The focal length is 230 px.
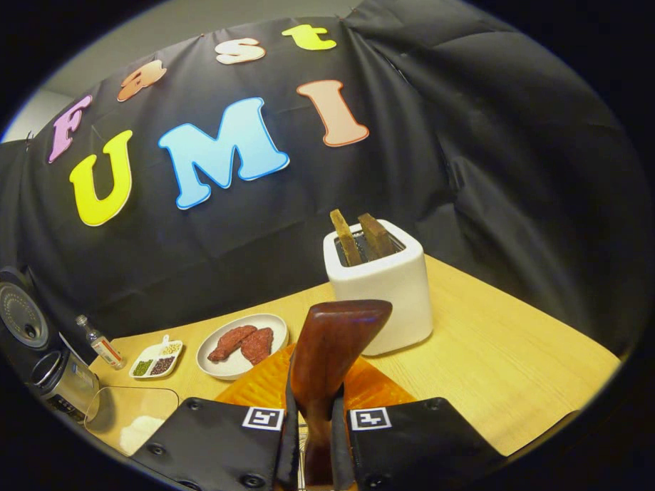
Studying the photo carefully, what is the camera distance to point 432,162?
67.7cm

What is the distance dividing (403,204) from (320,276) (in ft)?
1.244

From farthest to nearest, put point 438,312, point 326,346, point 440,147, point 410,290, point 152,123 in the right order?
point 440,147, point 152,123, point 438,312, point 410,290, point 326,346

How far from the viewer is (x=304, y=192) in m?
0.635

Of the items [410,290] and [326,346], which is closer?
[326,346]

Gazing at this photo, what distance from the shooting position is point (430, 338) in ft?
0.953

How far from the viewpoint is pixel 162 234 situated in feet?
1.794

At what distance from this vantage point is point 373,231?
11.03 inches

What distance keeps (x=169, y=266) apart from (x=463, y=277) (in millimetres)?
782

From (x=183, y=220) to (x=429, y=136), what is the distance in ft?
2.813

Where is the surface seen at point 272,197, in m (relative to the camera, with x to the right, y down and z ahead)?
(-0.153, -0.156, 0.614)

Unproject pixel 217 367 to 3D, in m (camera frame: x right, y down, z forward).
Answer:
(-0.203, 0.259, 0.332)

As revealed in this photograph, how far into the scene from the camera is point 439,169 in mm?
683

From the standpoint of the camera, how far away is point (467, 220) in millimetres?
663

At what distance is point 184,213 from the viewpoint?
1.827 ft

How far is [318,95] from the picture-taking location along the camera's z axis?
0.597 metres

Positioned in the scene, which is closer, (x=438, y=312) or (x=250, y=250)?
(x=438, y=312)

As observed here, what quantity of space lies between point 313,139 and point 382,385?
0.692 metres

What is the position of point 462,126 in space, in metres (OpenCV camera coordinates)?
(0.449, -0.442, 0.550)

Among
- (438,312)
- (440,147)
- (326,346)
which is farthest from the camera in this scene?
(440,147)

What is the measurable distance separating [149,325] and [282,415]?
0.836m

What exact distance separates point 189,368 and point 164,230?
44.7 cm

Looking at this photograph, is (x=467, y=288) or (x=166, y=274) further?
(x=166, y=274)
